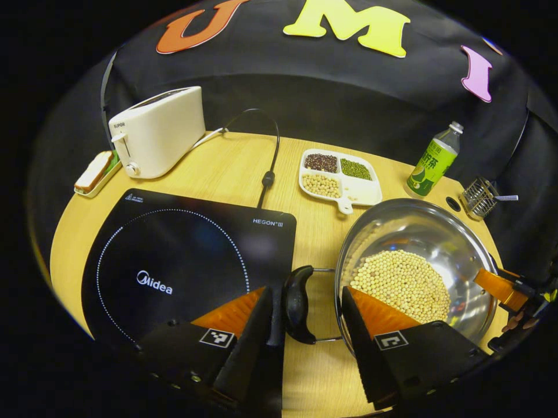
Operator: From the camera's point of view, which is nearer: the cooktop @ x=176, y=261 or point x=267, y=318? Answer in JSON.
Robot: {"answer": "point x=267, y=318"}
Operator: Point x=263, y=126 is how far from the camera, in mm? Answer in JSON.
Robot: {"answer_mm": 497}
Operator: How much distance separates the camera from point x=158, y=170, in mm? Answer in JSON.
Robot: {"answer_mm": 281}
